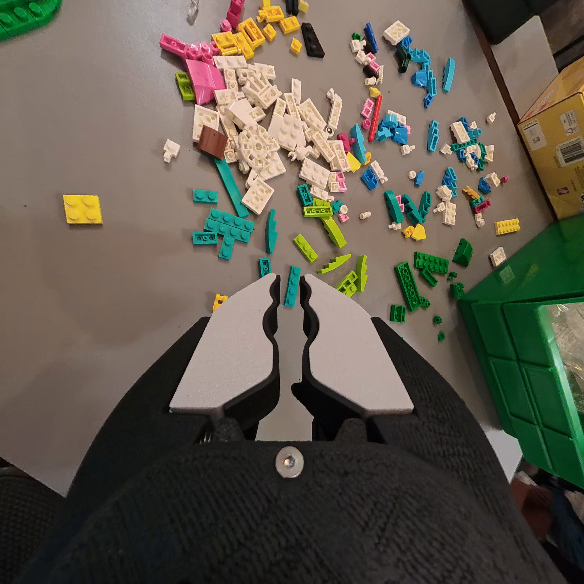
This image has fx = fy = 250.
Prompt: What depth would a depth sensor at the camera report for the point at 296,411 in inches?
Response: 7.7

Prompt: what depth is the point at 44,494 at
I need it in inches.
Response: 5.8

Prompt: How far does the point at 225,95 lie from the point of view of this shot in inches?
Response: 6.8

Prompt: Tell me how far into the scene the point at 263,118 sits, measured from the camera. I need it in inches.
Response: 7.5

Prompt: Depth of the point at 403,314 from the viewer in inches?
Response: 9.5

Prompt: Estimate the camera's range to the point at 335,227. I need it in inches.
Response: 8.1

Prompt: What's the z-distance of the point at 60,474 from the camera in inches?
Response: 5.4

